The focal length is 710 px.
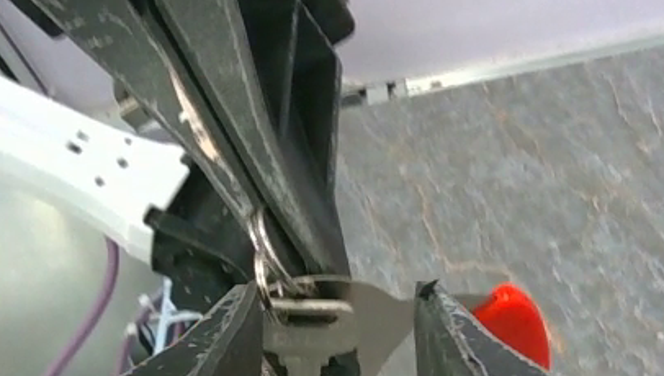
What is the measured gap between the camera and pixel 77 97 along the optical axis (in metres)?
0.781

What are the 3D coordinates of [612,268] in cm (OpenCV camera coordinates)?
(19.8, 5.7, 49.1)

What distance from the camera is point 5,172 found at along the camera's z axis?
0.435m

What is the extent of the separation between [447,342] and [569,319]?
0.399 meters

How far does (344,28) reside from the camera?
0.694ft

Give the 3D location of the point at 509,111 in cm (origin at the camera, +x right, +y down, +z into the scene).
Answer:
(15.7, -6.6, 62.3)

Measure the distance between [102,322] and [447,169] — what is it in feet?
1.022

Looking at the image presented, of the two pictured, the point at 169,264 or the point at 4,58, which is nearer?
the point at 169,264

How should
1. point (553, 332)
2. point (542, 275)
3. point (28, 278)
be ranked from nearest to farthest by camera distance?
1. point (553, 332)
2. point (542, 275)
3. point (28, 278)

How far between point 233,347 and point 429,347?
0.034m

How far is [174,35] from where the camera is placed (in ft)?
0.531

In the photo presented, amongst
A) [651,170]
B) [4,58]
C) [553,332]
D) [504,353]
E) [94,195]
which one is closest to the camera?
[504,353]

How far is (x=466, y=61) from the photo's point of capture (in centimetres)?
74.2

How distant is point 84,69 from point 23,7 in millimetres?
618

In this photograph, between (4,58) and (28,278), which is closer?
(28,278)

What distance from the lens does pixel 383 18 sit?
27.95 inches

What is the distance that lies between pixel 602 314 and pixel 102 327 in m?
0.383

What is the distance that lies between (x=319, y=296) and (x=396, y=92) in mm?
537

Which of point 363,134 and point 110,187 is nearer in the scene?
point 110,187

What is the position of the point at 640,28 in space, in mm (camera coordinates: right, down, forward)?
(292, -150, 667)

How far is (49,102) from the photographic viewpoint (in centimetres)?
43.7

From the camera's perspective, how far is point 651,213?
0.514 m

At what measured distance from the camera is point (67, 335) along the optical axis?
57.0 cm
